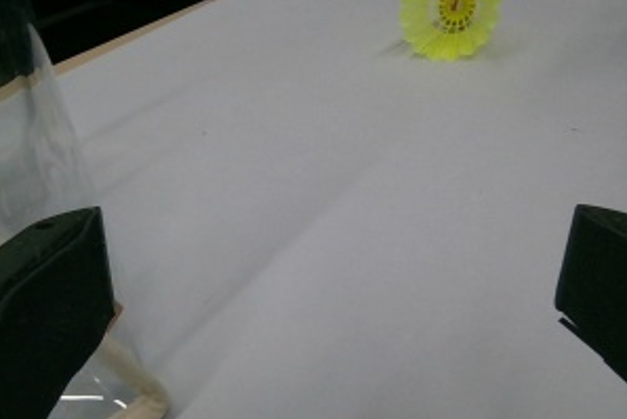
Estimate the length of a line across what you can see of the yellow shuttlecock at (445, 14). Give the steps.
Physical size ≈ 6.3 cm
Edge pixels: (400, 14), (497, 14)
Size in pixels = 497 - 400 = 97 px
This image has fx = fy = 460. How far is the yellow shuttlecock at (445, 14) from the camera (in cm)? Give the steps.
Distance = focal length * physical size / size in pixels = 460 * 6.3 / 97 = 29.9 cm
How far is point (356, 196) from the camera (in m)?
0.219
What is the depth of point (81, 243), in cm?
8.1
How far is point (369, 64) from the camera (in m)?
0.330
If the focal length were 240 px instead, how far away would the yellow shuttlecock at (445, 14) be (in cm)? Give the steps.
Distance = focal length * physical size / size in pixels = 240 * 6.3 / 97 = 15.6 cm
